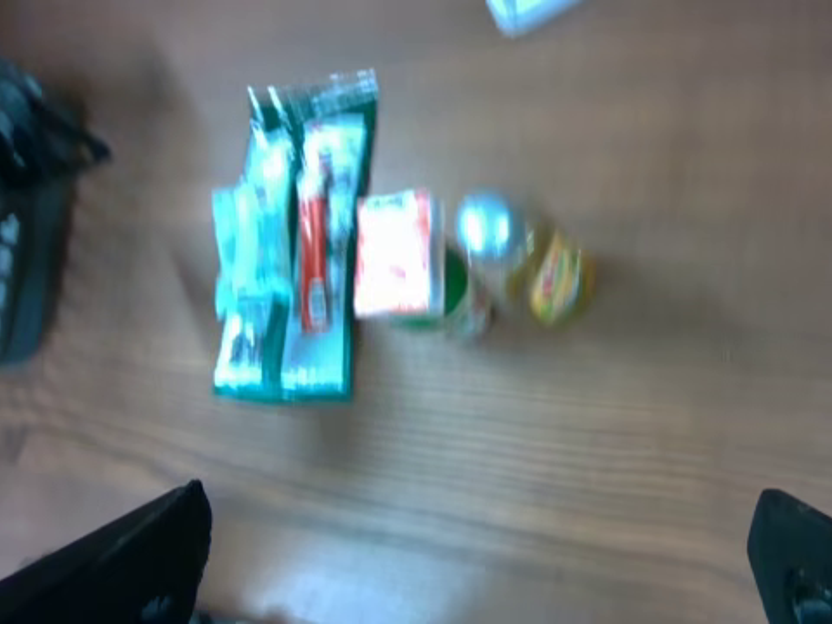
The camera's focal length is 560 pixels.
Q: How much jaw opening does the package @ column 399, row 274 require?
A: 5.3 cm
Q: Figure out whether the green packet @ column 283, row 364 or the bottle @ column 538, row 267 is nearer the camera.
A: the bottle
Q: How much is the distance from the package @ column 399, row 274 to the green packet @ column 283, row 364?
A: 19.6 cm
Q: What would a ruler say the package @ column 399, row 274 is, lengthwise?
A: 7.8 cm
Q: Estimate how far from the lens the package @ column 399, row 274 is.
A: 34.4 cm
